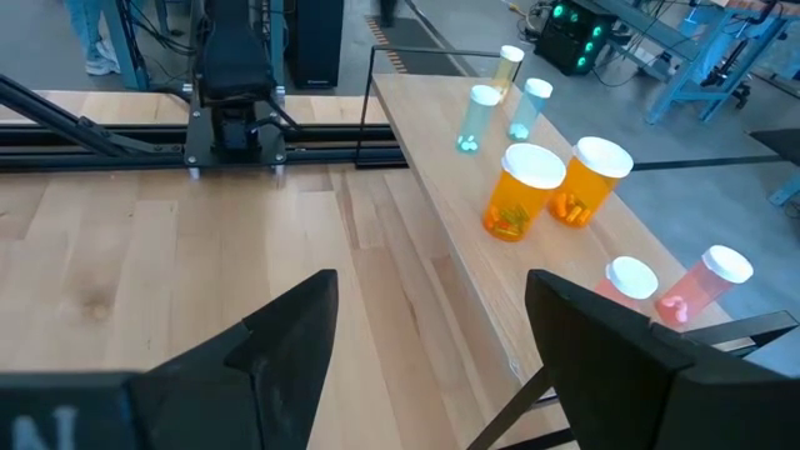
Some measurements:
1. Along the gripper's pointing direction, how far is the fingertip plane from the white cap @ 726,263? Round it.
About 14 cm.
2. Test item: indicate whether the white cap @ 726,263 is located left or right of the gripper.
Right.
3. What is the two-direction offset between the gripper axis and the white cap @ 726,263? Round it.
Right by 20 cm / down by 6 cm.
